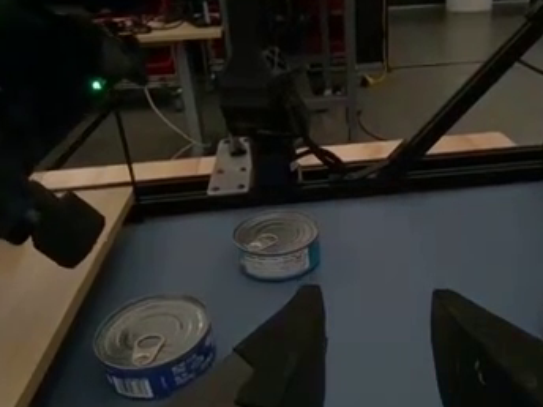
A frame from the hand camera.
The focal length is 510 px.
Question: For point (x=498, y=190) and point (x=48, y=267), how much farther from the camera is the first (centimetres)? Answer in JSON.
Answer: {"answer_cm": 12.3}

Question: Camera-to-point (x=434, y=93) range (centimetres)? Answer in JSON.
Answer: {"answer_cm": 364.8}

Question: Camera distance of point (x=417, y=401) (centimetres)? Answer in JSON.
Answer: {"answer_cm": 33.5}

